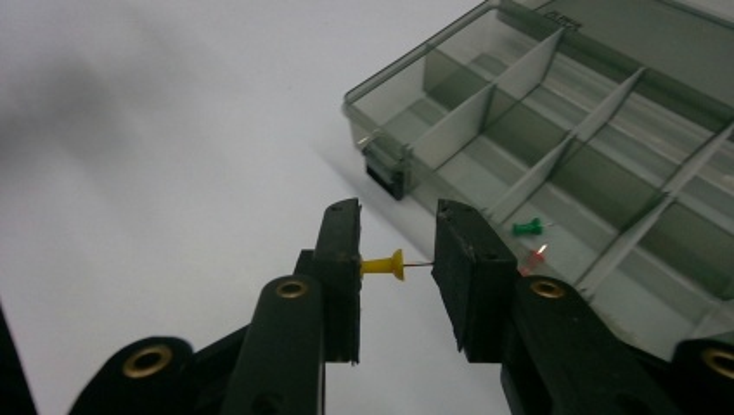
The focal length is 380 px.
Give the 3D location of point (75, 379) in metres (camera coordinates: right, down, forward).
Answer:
(-0.140, 0.083, 0.180)

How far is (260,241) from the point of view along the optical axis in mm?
208

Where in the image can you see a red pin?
(532, 260)

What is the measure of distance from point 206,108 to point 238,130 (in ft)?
0.11

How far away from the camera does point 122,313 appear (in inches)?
7.64

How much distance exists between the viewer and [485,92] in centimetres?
19.6

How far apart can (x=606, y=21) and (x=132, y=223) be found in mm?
348

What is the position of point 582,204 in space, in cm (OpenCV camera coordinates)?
(11.6, -0.1, 20.2)

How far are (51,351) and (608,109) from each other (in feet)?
1.04

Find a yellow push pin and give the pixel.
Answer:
[386,265]

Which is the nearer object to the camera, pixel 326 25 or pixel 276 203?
pixel 276 203

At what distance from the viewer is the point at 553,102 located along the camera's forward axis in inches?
9.44

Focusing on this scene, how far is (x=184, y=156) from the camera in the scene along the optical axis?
24.2 centimetres

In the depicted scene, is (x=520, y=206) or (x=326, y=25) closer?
(x=520, y=206)

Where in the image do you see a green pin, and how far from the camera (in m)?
[527,227], 0.195 m

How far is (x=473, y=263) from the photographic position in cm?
7.2

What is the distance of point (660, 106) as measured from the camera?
0.20 meters

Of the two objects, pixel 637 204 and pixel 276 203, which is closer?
pixel 637 204

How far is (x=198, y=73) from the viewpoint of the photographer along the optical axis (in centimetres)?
28.1

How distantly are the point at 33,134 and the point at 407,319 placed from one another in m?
0.29
